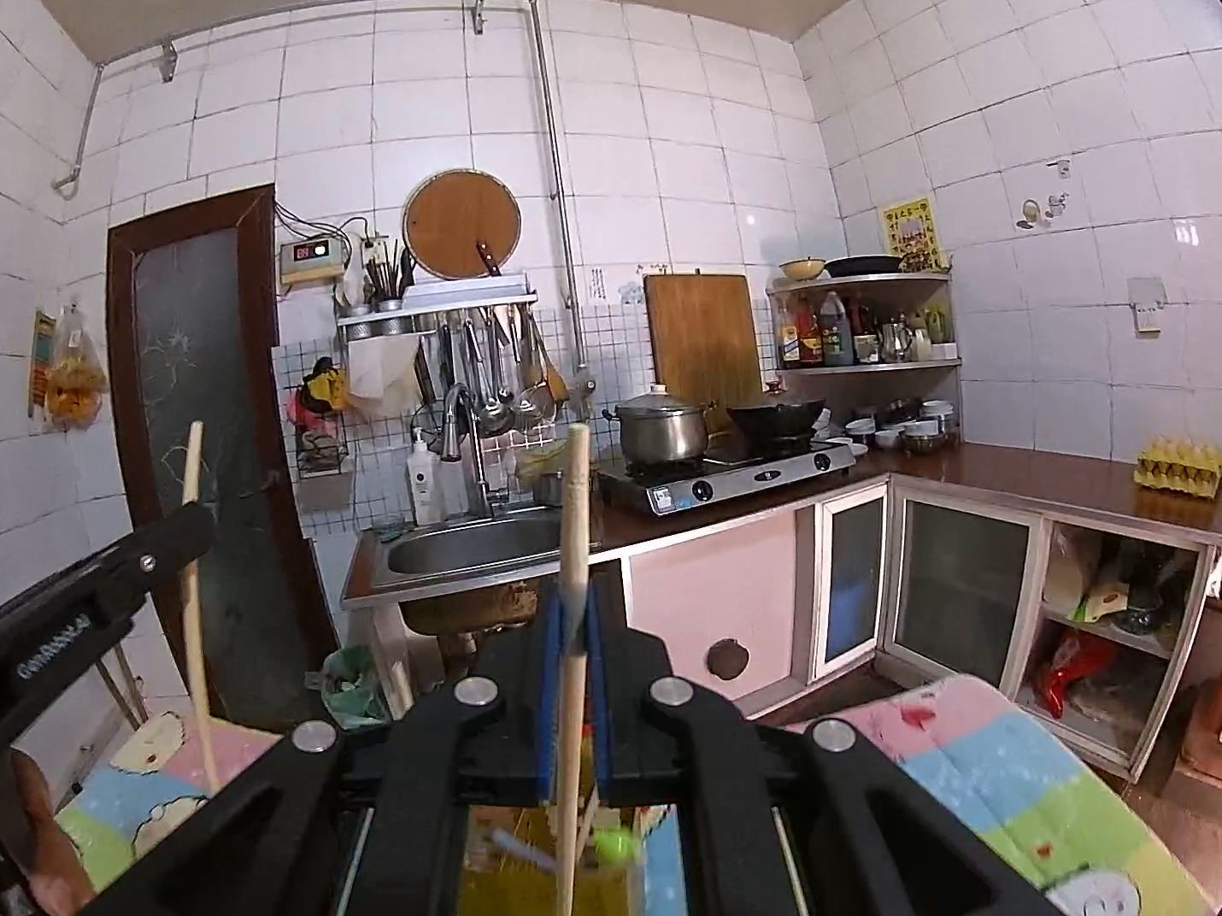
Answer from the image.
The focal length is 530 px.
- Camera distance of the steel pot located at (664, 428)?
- about 136.1 cm
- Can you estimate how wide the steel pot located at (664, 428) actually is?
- about 24.5 cm
